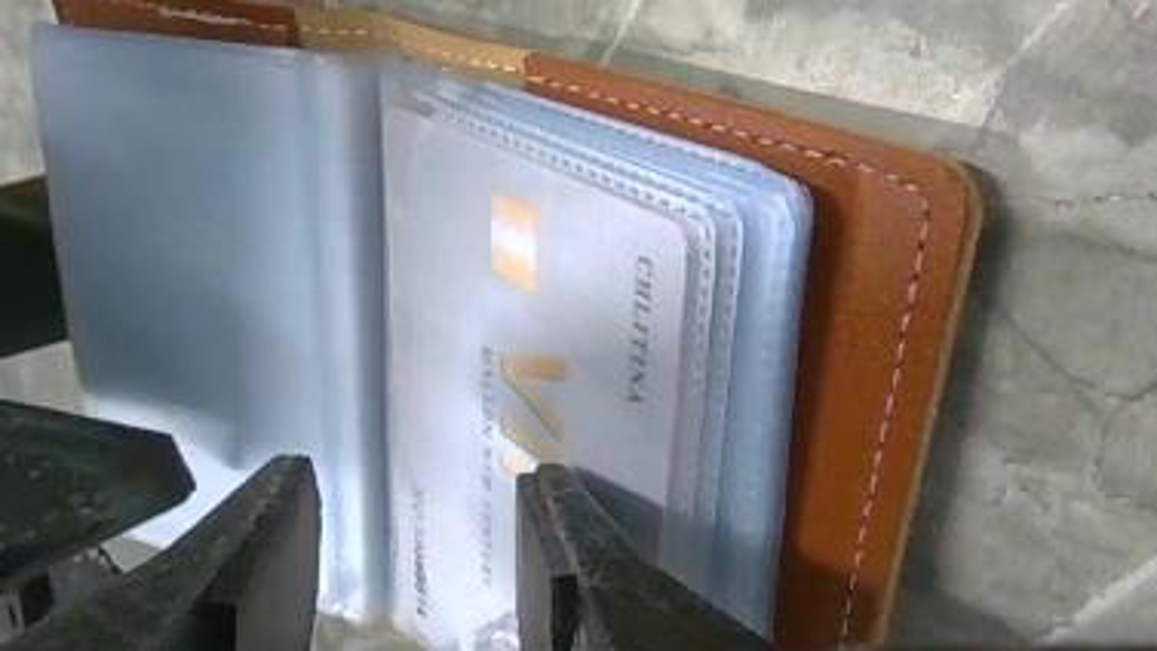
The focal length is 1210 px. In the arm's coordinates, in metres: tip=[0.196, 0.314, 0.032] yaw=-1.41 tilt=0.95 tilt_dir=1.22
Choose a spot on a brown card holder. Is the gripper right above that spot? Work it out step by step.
Brown card holder: at (894, 228)
Going straight down, the gripper lands at: (507, 442)
Offset right in the picture ≈ 0.044 m
Offset up in the picture ≈ 0.041 m
Picture right, in the arm's axes = (cos(yaw), sin(yaw)) = (cos(-1.41), sin(-1.41)) = (0.160, -0.987)
Picture up, in the arm's axes = (-sin(yaw), cos(yaw)) = (0.987, 0.160)
Move = offset right × picture right + offset up × picture up = 0.044 × (0.160, -0.987) + 0.041 × (0.987, 0.160) = (0.048, -0.037) m
Goal = tip + move = (0.196, 0.314) + (0.048, -0.037) = (0.244, 0.277) m
Distance to move = √(0.048² + (-0.037)²) = 0.061 m
Lined up (within 0.02 m)? 0.061 ≥ 0.02, so no
